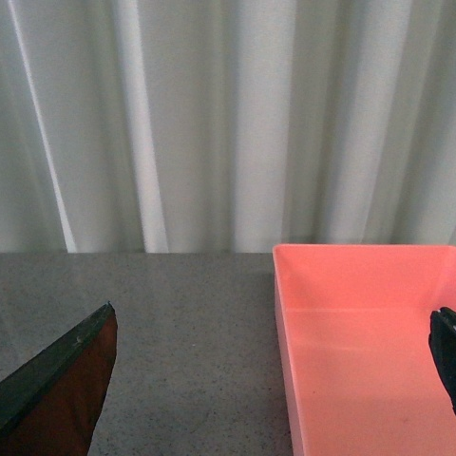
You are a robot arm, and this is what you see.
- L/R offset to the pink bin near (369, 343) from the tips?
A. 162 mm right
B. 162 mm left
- A
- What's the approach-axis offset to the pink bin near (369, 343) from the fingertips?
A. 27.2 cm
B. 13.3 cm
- A
